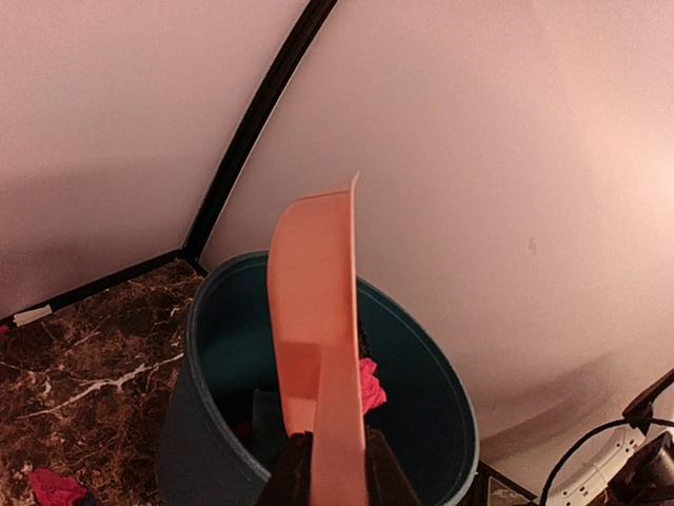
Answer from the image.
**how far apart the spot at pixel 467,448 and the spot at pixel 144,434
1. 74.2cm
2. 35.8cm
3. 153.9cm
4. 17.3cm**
2.

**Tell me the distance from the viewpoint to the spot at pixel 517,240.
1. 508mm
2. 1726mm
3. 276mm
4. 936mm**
1.

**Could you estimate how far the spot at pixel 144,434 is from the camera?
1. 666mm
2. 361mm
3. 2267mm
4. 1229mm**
2.

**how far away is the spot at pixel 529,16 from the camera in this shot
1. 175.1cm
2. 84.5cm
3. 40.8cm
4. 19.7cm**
3.

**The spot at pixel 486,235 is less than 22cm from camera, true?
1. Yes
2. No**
2.

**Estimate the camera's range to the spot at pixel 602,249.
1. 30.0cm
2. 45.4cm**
2.

